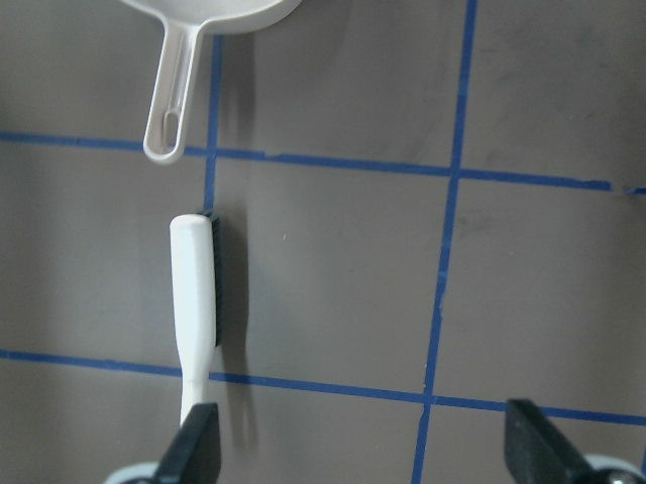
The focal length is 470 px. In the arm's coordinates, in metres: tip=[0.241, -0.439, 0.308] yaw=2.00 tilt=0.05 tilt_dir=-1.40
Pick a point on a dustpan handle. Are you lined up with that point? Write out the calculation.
Dustpan handle: at (165, 140)
Going straight down, the gripper lands at: (353, 273)
Offset right in the picture ~ -0.172 m
Offset up in the picture ~ 0.133 m
Picture right, in the arm's axes = (cos(yaw), sin(yaw)) = (cos(2.00), sin(2.00)) = (-0.416, 0.909)
Picture up, in the arm's axes = (-sin(yaw), cos(yaw)) = (-0.909, -0.416)
Move = offset right * picture right + offset up * picture up = -0.172 * (-0.416, 0.909) + 0.133 * (-0.909, -0.416) = (-0.049, -0.212) m
Goal = tip + move = (0.241, -0.439) + (-0.049, -0.212) = (0.192, -0.651) m
Length of the move = sqrt((-0.049)**2 + (-0.212)**2) = 0.218 m
Lined up (within 0.02 m)? 0.218 >= 0.02, so no
